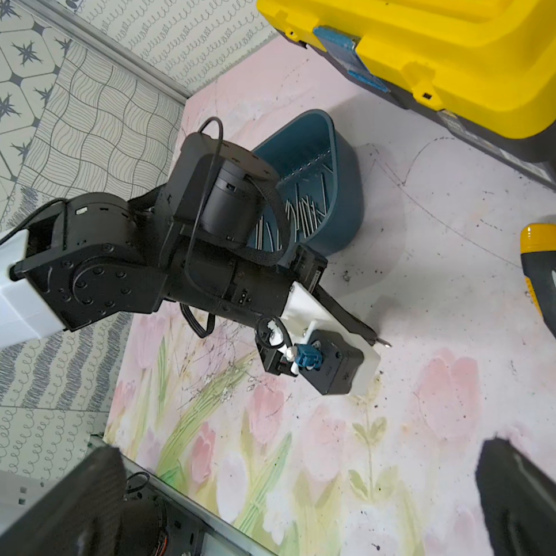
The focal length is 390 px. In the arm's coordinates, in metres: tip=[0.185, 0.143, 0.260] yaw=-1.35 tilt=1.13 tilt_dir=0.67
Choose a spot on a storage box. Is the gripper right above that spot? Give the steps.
Storage box: at (341, 168)
Where the gripper would land: (554, 465)
Error right in the picture ~ -0.113 m
Error up in the picture ~ 0.250 m
Picture right, in the arm's axes = (cos(yaw), sin(yaw)) = (cos(-1.35), sin(-1.35)) = (0.219, -0.976)
Picture up, in the arm's axes = (-sin(yaw), cos(yaw)) = (0.976, 0.219)
Move = error right * picture right + error up * picture up = -0.113 * (0.219, -0.976) + 0.250 * (0.976, 0.219) = (0.219, 0.165) m
Target = tip + move = (0.185, 0.143) + (0.219, 0.165) = (0.404, 0.308) m
Distance to move = sqrt(0.219**2 + 0.165**2) = 0.274 m
Lined up (within 0.02 m)? 0.274 >= 0.02, so no
